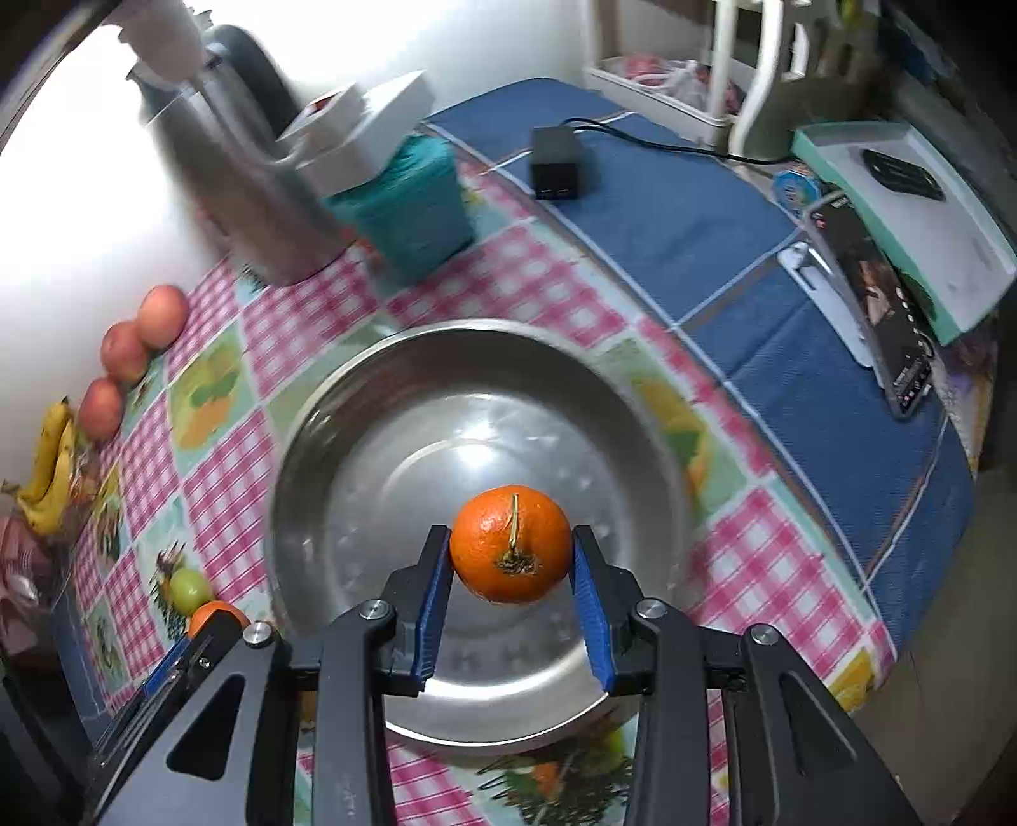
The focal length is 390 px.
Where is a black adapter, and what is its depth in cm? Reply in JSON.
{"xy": [556, 153], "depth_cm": 24.1}
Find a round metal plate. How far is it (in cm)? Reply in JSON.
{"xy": [443, 414], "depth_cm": 23.5}
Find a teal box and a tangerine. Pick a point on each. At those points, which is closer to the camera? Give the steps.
Teal box: at (411, 213), depth ≈ 21.0 cm
Tangerine: at (510, 546), depth ≈ 9.9 cm
Comparison: 9.9 < 21.0
Answer: tangerine
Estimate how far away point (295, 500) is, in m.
0.21
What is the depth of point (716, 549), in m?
0.19
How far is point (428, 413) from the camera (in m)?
0.24
